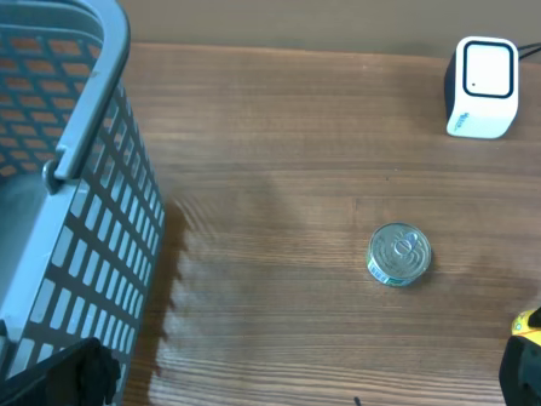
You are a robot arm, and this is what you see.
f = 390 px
How far should the hand move laterally to line up with the can @ (400, 249)?
A. 11.5 cm to the left B. 11.5 cm to the right
=> B
From the tips of the fingers, how far forward along the approach axis is the can @ (400, 249)?
A. 20.2 cm B. 34.3 cm
=> B
you're the gripper. is the basket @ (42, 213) less than 11 cm from your fingertips?
A. Yes B. No
=> B
